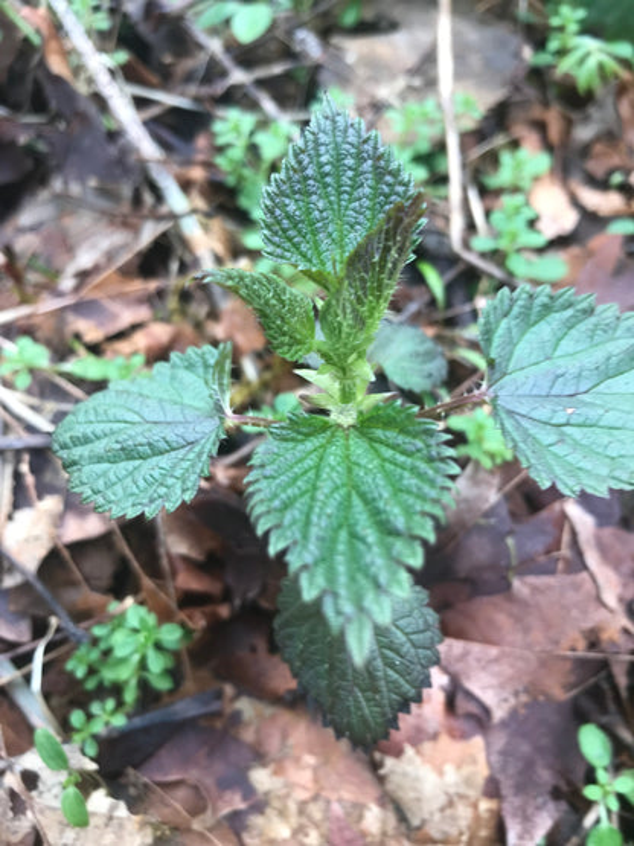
Side to side, the width of the nettle leaf seen at [352, 509] is about 4 centimetres.
